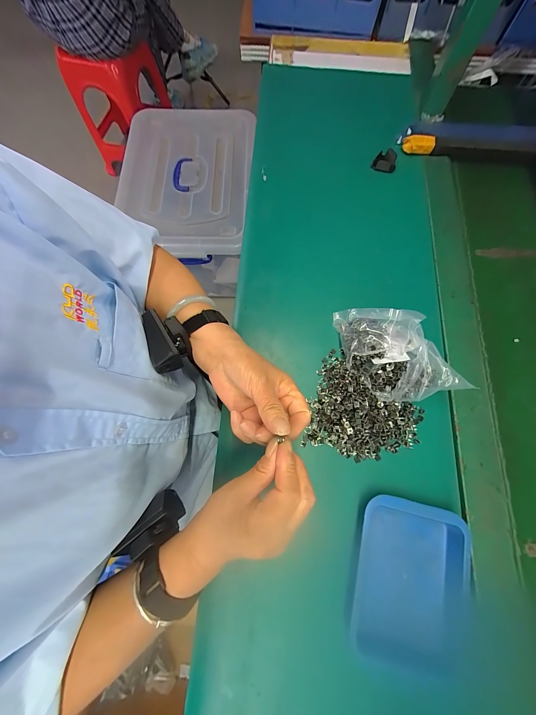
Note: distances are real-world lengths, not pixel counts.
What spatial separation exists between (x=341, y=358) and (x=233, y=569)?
0.293 meters

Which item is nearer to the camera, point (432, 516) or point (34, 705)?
point (34, 705)

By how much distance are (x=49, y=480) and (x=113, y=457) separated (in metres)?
0.051

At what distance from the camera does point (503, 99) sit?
0.574 metres

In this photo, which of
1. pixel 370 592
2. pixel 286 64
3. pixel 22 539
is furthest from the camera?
pixel 286 64

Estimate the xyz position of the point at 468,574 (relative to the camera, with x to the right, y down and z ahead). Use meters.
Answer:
(0.219, 0.237, 0.277)

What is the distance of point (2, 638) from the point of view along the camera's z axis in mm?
151

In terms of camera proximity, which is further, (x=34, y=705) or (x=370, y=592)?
(x=370, y=592)

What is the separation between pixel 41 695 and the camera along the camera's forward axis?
7.59 inches

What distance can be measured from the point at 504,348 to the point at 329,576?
39.8cm

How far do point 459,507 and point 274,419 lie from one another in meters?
0.270

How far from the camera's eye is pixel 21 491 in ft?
0.535

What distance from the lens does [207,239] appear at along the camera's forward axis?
81.8 cm

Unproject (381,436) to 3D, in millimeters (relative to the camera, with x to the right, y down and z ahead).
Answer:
(143, 99, 318)

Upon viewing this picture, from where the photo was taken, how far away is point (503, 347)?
37.4 cm

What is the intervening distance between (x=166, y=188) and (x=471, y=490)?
113.6 cm

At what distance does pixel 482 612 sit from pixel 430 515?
0.101 meters

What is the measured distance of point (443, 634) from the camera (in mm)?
265

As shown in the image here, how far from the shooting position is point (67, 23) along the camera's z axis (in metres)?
0.881

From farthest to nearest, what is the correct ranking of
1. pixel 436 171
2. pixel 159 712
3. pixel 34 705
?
1. pixel 159 712
2. pixel 436 171
3. pixel 34 705

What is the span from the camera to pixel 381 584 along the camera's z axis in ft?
0.921

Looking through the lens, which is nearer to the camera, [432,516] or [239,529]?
[239,529]

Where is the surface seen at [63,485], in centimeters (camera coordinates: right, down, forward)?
(-15.2, 9.5, 18.8)
